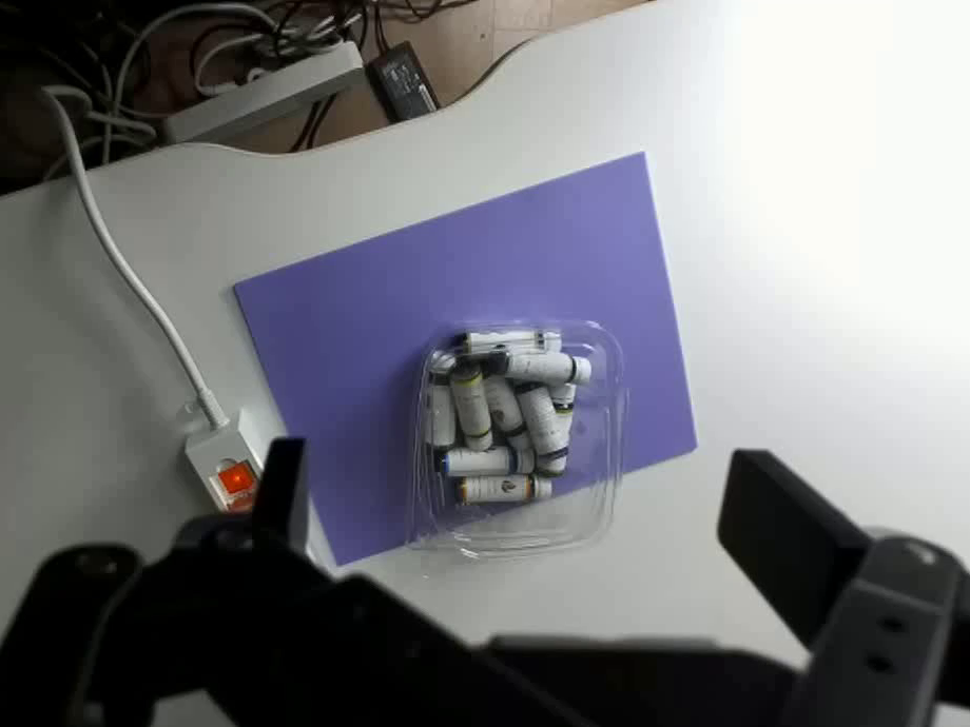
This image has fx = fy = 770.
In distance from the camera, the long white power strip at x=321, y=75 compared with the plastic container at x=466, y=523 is farther.
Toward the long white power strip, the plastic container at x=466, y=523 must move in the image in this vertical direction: up.
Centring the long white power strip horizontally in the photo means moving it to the right.
